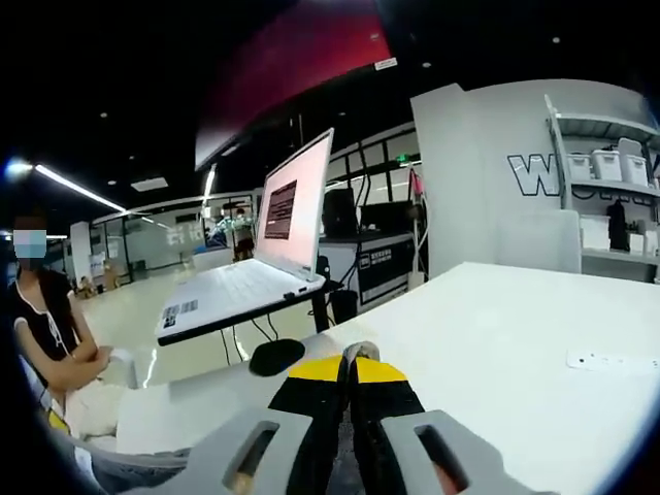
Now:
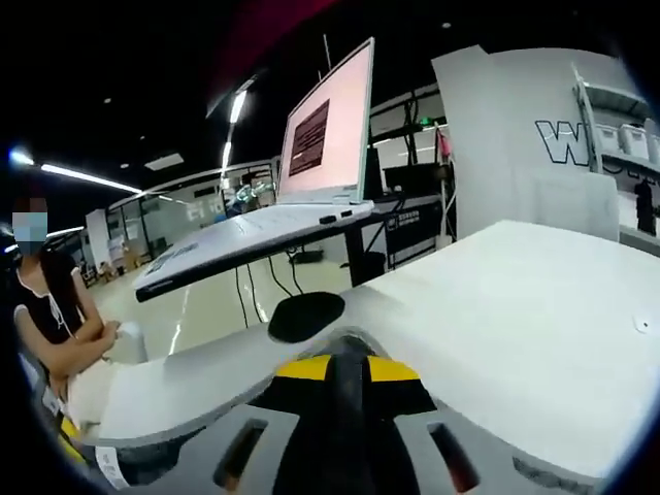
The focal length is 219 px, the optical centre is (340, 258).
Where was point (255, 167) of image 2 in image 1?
[236, 198]
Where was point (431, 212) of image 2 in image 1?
[404, 250]
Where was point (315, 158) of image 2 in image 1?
[283, 231]
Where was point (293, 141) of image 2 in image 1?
[268, 205]
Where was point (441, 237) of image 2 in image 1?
[414, 274]
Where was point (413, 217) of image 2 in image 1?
[385, 255]
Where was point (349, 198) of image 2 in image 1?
[305, 275]
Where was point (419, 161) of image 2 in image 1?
[394, 198]
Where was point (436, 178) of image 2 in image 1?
[409, 217]
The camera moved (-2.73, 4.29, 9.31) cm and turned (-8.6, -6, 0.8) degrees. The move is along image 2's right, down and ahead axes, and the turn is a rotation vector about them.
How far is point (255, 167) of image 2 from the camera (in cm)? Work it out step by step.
Same point in image 1: (236, 198)
Lens distortion: too large to triangulate
Depth by eye: about 483.0 cm
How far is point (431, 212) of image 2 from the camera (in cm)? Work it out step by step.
Same point in image 1: (404, 250)
Lens distortion: too large to triangulate
Depth by eye: about 220.4 cm
